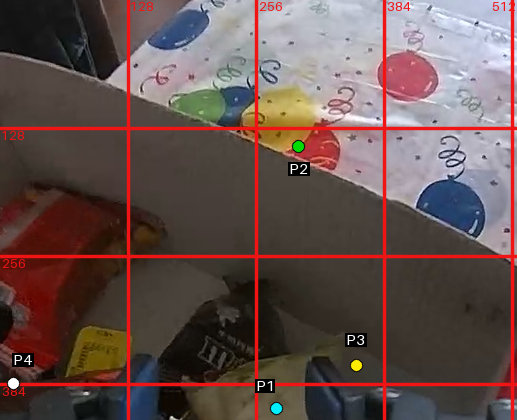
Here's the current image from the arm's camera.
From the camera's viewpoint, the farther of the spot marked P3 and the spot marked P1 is the spot marked P3.
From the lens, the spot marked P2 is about 33.2cm away.
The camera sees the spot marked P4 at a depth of 22.5cm.
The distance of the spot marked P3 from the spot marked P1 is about 5.4cm.
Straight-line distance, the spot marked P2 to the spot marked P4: 20.4cm.
